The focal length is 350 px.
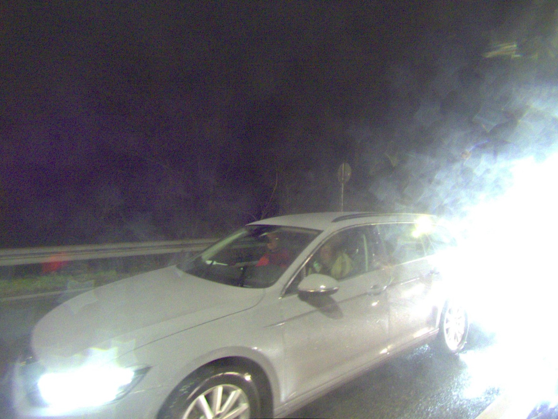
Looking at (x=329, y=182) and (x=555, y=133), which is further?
(x=555, y=133)

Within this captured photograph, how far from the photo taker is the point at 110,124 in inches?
598

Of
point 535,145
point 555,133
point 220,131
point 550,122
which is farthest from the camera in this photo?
point 550,122

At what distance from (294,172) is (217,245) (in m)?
13.1

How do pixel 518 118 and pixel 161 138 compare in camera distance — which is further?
pixel 518 118

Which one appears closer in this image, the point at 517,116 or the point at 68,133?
the point at 68,133

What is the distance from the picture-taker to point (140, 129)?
48.3ft

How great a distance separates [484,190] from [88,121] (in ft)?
105

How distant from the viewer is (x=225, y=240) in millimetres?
3630

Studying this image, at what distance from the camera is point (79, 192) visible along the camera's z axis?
1409cm

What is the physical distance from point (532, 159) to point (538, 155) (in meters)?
1.64

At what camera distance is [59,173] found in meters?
13.4

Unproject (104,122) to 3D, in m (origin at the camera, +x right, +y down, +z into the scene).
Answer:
(-6.95, -3.35, 14.02)

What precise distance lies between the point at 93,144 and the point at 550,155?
126 feet

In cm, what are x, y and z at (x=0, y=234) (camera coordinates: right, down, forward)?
(-1961, 171, 2515)

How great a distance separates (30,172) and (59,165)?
6254cm

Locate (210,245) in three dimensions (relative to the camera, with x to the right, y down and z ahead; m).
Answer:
(-0.71, 0.36, 3.61)

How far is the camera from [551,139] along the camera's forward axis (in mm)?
34345

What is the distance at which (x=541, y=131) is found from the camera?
36389 millimetres

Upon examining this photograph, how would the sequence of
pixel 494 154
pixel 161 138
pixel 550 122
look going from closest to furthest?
pixel 161 138 → pixel 494 154 → pixel 550 122

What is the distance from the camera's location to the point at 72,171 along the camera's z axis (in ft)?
39.8

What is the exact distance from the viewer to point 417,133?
24.5 metres

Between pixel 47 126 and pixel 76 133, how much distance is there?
1.34 metres
